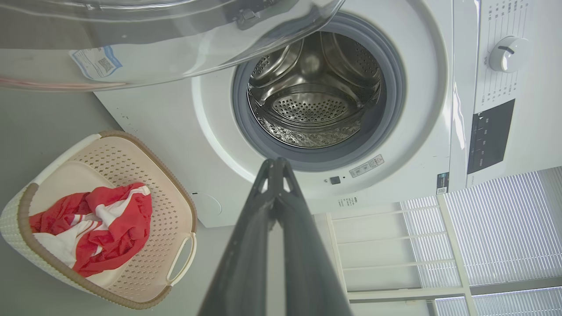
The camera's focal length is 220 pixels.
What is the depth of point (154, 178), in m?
0.487
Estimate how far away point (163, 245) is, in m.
0.497
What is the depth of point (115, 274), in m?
0.432
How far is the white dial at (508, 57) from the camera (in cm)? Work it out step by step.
Actual span ≈ 5.8 cm
Edges: (506, 72), (512, 36)
Span in pixels = √((512 − 506)² + (72 − 36)²) = 36 px
Depth = focal length × actual span ÷ span in pixels = 220 × 5.8 ÷ 36 = 35.4 cm
